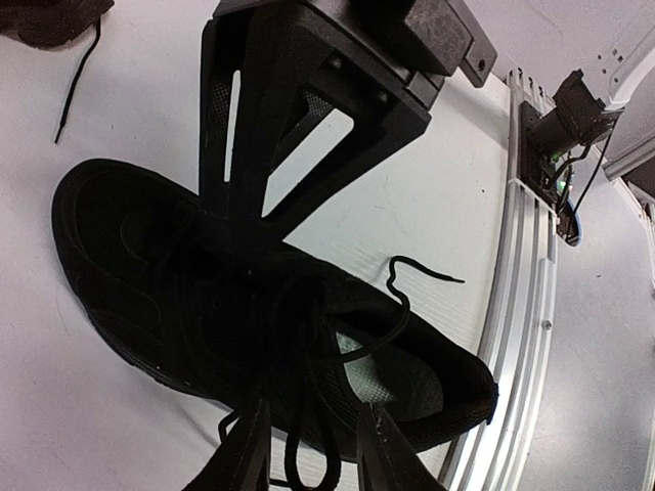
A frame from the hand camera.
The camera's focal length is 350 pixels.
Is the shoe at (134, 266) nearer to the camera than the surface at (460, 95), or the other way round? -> shoe at (134, 266)
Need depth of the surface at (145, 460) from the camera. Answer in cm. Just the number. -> 17.0
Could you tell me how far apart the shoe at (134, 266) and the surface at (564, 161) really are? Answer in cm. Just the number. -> 54.9
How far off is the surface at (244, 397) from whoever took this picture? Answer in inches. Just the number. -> 6.0
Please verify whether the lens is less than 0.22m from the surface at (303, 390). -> yes
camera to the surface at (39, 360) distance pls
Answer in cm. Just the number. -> 16.6
